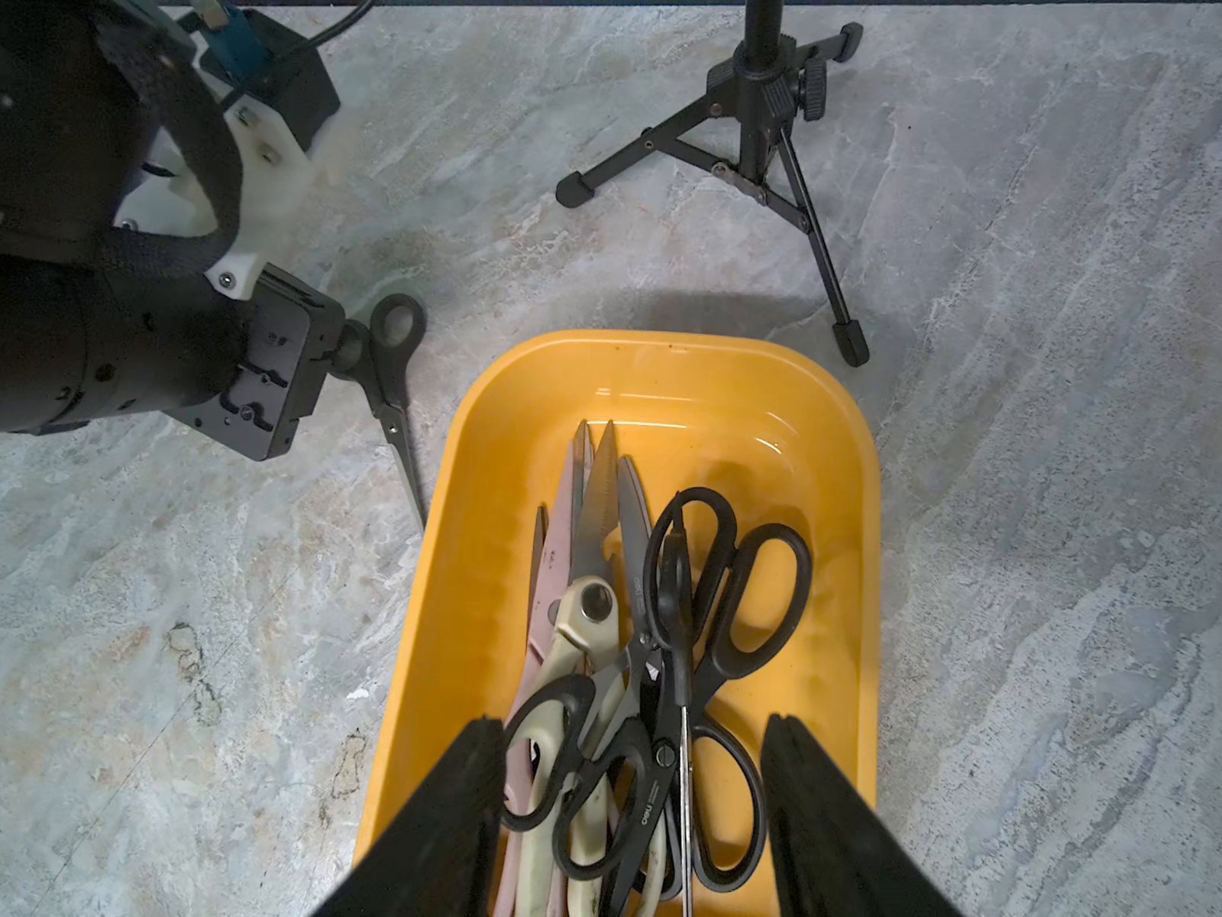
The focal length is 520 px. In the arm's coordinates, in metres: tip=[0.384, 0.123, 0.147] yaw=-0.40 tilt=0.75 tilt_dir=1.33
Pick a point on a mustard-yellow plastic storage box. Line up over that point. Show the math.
Mustard-yellow plastic storage box: pixel (465, 445)
Going straight down, the gripper lands at: (667, 671)
Error right in the image: about -0.078 m
Error up in the image: about 0.081 m
Image right, in the arm's axes = (cos(yaw), sin(yaw)) = (cos(-0.40), sin(-0.40)) = (0.921, -0.389)
Image up, in the arm's axes = (-sin(yaw), cos(yaw)) = (0.389, 0.921)
Move = error right * image right + error up * image up = -0.078 * (0.921, -0.389) + 0.081 * (0.389, 0.921) = (-0.040, 0.105) m
Target = tip + move = (0.384, 0.123) + (-0.040, 0.105) = (0.344, 0.228) m
Length of the move = sqrt((-0.040)^2 + 0.105^2) = 0.112 m
Lined up before the move (within 0.02 m)? 0.112 >= 0.02, so no
